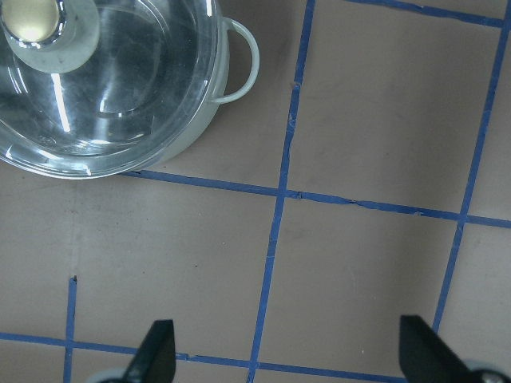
lateral/vertical alignment correction for the lid
Answer in a sentence.
=> Go 6.9 inches to the left and 4.3 inches up.
lateral/vertical alignment correction for the pot handle
Answer in a sentence.
=> Go 1.3 inches to the left and 7.3 inches up.
What forward distance along the gripper's axis separates the fingertips from the pot handle? Tell me briefly.
=> Close to 6.7 inches.
Depth to the lid, please. Answer in a sentence.
=> It's 14.3 inches away.
